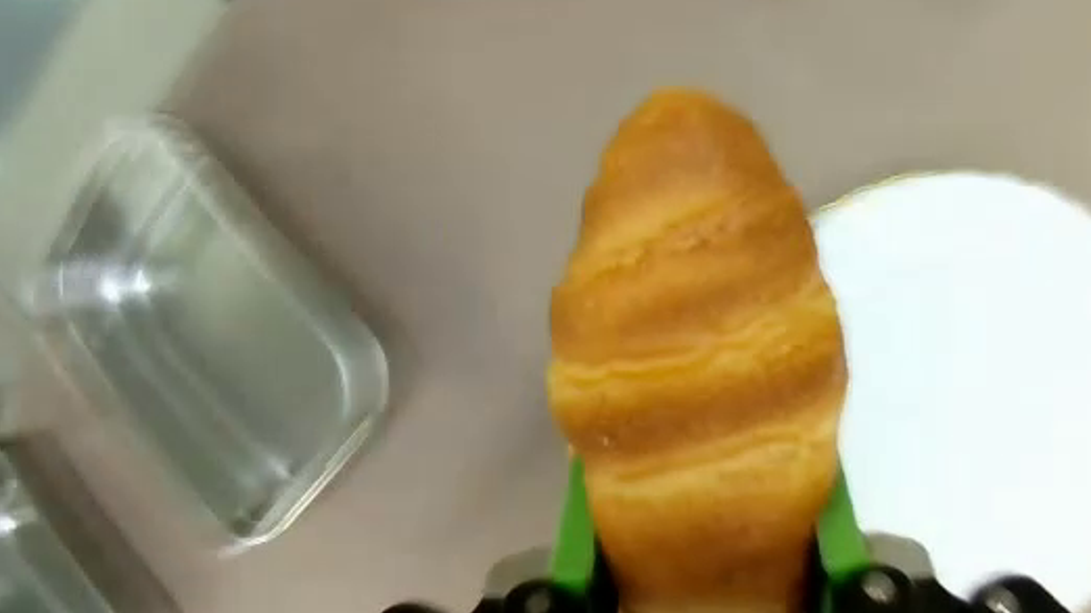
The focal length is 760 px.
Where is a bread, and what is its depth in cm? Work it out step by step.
Position in the image: (699, 335)
Endpoints: (550, 407), (838, 423)
Size in the image = √((838 − 550)² + (423 − 407)²) = 288 px
Real size ≈ 4.6 cm
Distance from the camera = focal length × real size ÷ size in the image = 760 × 4.6 ÷ 288 = 12.1 cm
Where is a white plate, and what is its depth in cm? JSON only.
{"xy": [1016, 381], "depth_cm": 31.8}
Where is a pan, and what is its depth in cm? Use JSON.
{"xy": [201, 339], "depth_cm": 34.3}
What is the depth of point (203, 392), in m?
0.342
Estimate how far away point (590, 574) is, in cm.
11.4
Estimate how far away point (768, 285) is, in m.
0.114
